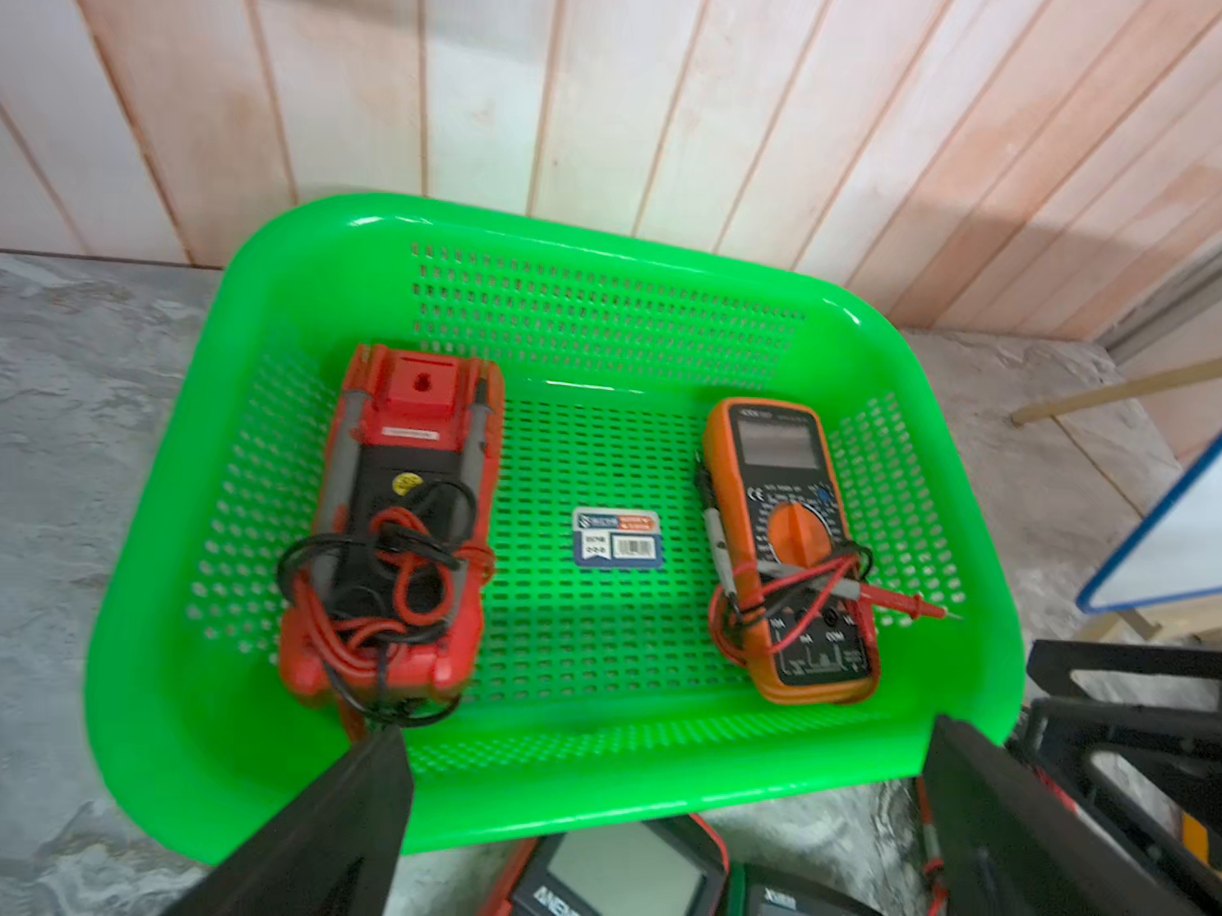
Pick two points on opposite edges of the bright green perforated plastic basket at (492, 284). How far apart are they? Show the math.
Physical size: about 26.6 cm
Edges: (489, 212), (574, 827)
Size in pixels = sqrt((574 - 489)^2 + (827 - 212)^2) = 621 px
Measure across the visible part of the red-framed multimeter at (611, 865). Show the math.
Physical size: about 9.7 cm
Edges: (508, 865), (728, 865)
Size in pixels = 728 - 508 = 220 px
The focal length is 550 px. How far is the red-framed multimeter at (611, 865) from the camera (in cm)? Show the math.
Depth = focal length * physical size / size in pixels = 550 * 9.7 / 220 = 24.2 cm
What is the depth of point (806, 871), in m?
0.284
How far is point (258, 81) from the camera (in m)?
0.279
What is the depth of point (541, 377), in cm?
36.6
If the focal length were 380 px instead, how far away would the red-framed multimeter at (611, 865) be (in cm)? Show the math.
Depth = focal length * physical size / size in pixels = 380 * 9.7 / 220 = 16.8 cm
